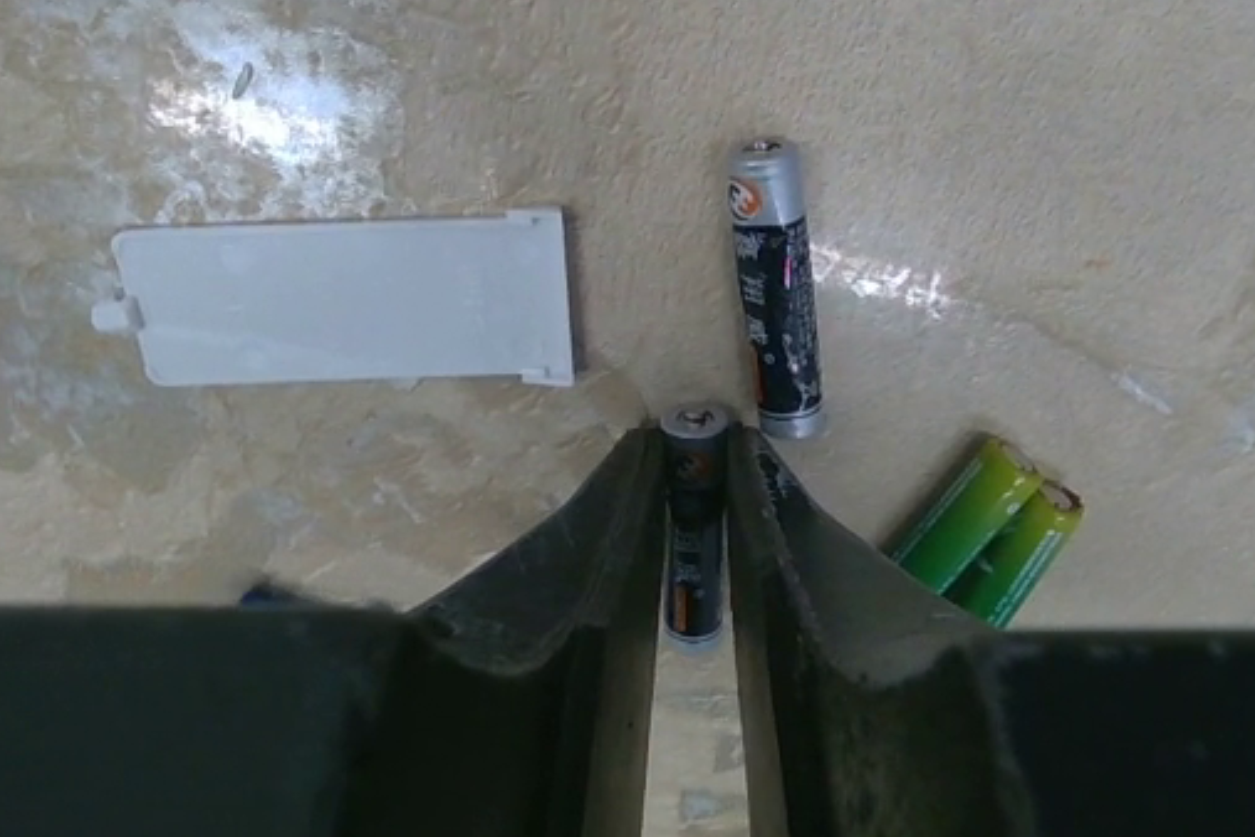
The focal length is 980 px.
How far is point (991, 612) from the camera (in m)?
0.157
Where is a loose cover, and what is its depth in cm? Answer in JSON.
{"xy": [345, 298], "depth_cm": 13.8}
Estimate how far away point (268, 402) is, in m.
0.144
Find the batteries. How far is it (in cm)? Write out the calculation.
Position in the image: (776, 290)
Endpoints: (759, 139), (792, 437)
Apparent size = √((792 - 759)² + (437 - 139)²) = 300 px
True size ≈ 4.4 cm
Depth = focal length × true size / apparent size = 980 × 4.4 / 300 = 14.4 cm
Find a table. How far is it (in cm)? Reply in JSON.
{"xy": [1001, 18], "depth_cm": 12.7}
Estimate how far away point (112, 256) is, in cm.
13.3
